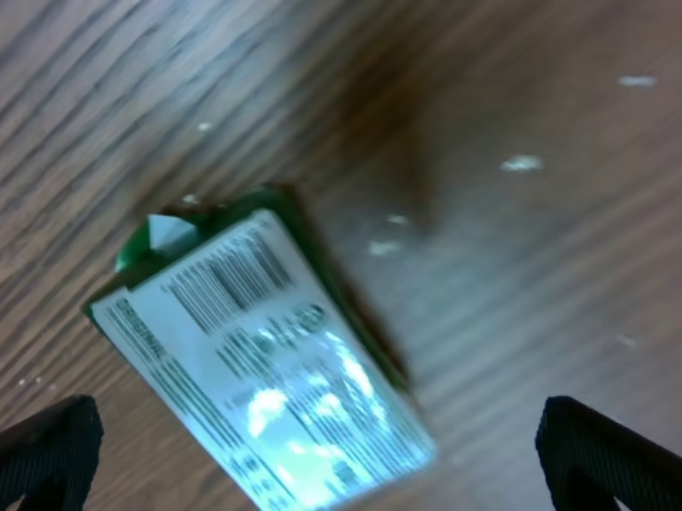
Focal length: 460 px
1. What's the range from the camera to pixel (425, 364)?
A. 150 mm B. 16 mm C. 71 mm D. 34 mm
A. 150 mm
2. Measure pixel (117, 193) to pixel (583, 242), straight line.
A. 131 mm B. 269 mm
A. 131 mm
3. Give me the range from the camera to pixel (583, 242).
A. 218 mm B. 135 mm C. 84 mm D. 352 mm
B. 135 mm
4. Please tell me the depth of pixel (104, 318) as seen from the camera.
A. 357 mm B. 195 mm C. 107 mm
C. 107 mm
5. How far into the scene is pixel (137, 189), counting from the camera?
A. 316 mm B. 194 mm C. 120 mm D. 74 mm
C. 120 mm
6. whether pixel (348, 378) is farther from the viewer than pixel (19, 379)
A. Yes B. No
B. No
